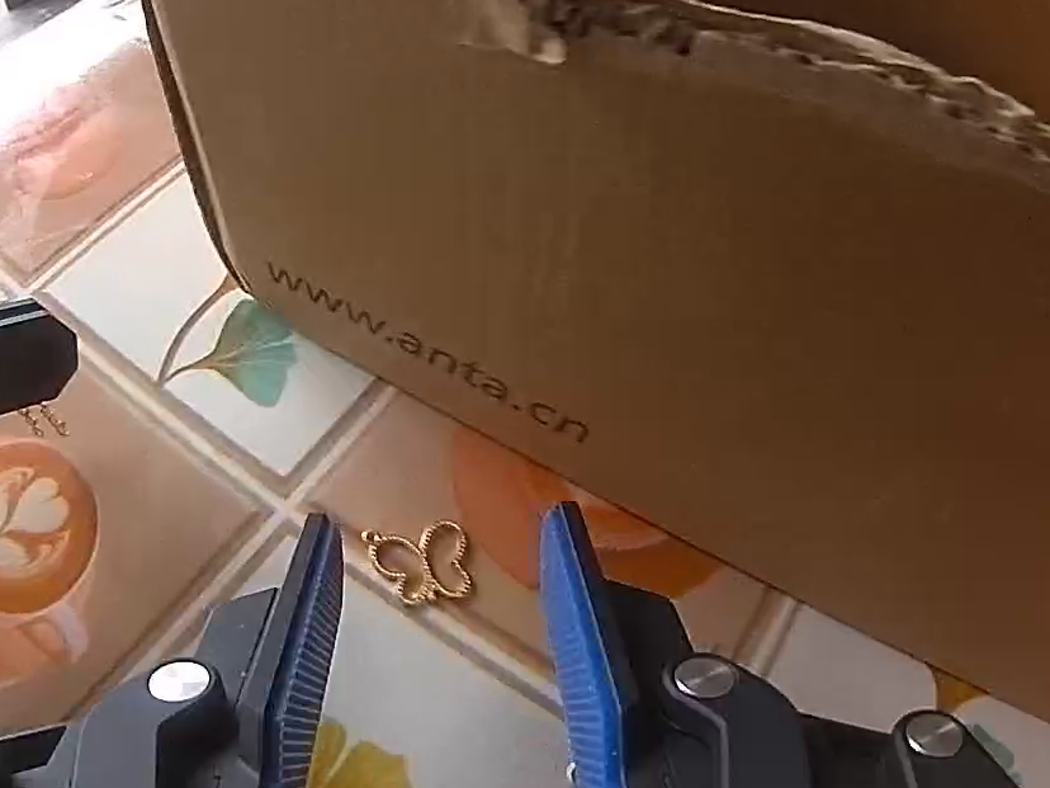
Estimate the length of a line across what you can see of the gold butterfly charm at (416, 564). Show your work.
True span ≈ 1.8 cm
Endpoints: (376, 569), (464, 559)
Span in the image = √((464 - 376)² + (569 - 559)²) = 89 px
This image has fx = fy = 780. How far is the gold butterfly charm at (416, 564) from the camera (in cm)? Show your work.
Distance = focal length × true span / span in the image = 780 × 1.8 / 89 = 15.8 cm
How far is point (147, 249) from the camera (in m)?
0.20
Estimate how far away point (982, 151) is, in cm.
6.4
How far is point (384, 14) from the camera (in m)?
0.10
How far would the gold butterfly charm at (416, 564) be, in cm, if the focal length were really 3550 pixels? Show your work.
Distance = focal length × true span / span in the image = 3550 × 1.8 / 89 = 71.8 cm
